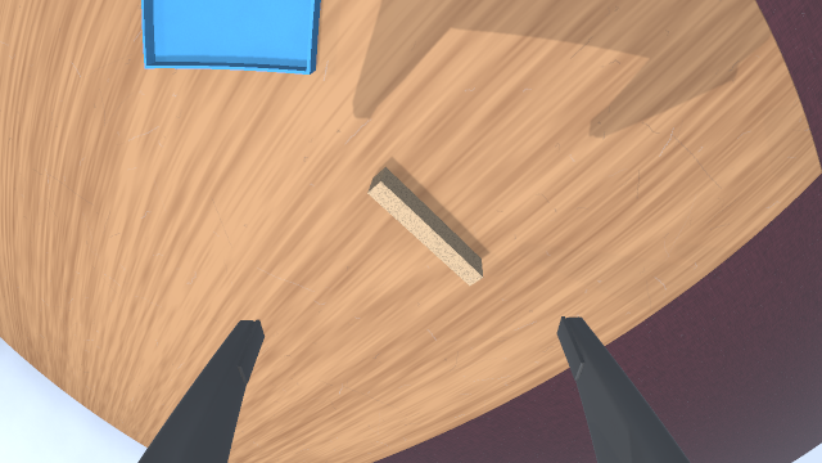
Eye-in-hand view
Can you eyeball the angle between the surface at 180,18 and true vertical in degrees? Around 90°
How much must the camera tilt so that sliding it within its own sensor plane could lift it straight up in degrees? Around 56°
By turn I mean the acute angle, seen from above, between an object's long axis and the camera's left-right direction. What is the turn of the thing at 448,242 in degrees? Around 46°
